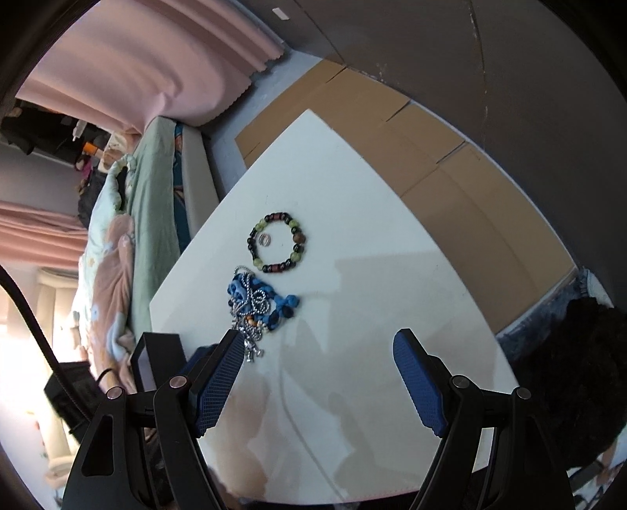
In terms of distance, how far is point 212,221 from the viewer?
0.943 ft

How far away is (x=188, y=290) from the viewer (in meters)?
0.298

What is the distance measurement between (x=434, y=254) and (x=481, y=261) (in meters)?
0.448

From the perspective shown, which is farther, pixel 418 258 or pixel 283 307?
pixel 283 307

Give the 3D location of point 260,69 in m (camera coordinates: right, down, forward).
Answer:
(-0.346, -1.220, 1.066)

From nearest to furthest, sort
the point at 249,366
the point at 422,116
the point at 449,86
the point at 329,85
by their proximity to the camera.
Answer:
the point at 249,366 → the point at 449,86 → the point at 422,116 → the point at 329,85

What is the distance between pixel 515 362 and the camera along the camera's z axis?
0.378 metres

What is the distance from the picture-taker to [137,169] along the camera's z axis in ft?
2.350

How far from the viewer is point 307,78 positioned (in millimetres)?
908

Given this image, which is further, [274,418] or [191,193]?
[191,193]

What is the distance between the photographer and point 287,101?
944 millimetres

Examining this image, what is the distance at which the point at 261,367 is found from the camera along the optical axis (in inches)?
8.13

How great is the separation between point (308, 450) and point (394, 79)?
92.5cm

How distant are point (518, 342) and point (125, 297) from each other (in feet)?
3.054

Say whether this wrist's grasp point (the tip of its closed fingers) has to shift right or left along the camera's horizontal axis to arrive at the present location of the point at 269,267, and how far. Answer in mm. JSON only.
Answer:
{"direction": "left", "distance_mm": 43}

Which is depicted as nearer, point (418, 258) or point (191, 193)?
point (418, 258)

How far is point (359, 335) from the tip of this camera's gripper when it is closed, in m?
0.042

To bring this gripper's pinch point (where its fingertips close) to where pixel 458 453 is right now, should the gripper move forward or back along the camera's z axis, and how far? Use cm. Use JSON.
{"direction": "back", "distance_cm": 8.9}

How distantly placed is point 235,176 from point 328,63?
2.405 ft

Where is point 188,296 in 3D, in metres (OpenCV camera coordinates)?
(-0.175, 0.036, 0.295)

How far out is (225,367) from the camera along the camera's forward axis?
0.086m

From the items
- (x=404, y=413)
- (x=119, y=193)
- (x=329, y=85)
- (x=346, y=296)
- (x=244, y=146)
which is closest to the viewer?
(x=404, y=413)

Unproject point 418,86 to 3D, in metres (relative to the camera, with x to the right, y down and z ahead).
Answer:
(0.293, -0.531, 0.505)

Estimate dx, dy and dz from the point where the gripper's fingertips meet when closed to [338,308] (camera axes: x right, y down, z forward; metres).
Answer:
(0.014, -0.009, 0.043)

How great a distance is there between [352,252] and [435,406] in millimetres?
124

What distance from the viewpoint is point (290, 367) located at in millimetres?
189

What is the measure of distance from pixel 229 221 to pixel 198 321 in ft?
0.425
